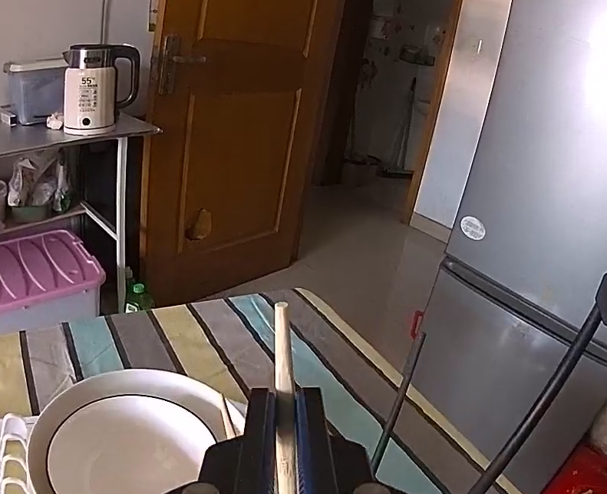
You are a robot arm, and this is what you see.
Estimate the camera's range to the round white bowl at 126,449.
about 29.5cm

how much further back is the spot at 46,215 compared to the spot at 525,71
about 57.6cm

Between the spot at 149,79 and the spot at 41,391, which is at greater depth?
the spot at 149,79

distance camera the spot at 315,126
about 192.2cm

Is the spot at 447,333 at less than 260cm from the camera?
yes

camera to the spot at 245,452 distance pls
about 9.0cm

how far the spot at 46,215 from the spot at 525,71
about 142.3cm

